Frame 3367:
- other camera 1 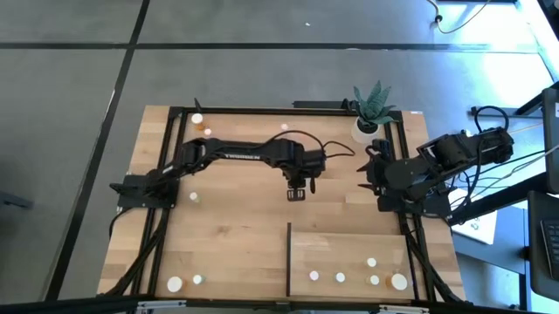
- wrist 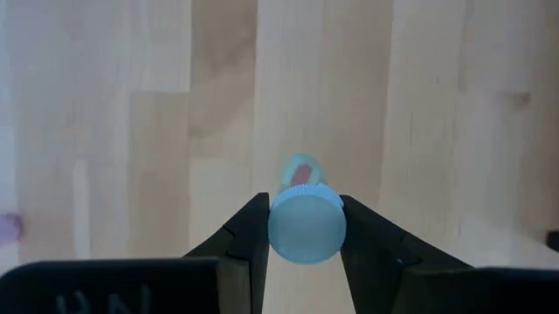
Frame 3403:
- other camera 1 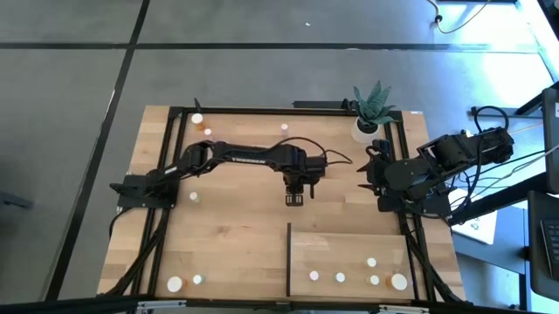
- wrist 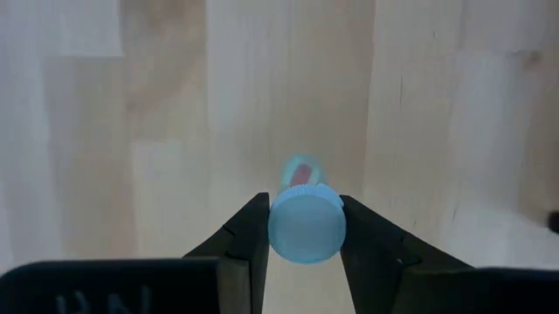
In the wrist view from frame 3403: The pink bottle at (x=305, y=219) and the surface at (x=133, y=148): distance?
About 13 cm apart.
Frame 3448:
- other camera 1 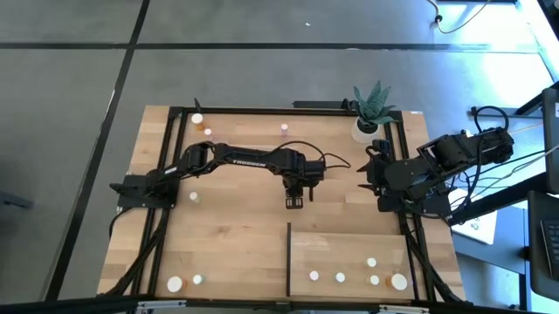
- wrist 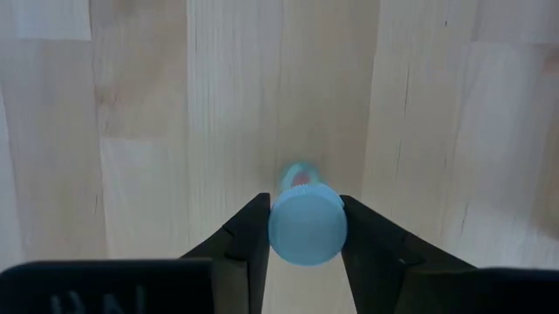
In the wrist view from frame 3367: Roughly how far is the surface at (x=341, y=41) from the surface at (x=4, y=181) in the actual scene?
Looks like 28 cm.
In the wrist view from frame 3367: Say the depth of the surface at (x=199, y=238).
Around 22 cm.
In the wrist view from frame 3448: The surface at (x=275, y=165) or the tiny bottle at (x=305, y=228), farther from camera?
That's the surface at (x=275, y=165).
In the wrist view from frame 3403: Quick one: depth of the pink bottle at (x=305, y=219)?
I'd estimate 9 cm.
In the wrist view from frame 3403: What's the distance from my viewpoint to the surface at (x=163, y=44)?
Depth: 16 cm.
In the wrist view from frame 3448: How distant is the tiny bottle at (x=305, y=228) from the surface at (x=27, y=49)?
Roughly 16 cm in a straight line.
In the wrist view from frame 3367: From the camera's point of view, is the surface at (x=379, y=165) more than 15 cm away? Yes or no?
Yes.
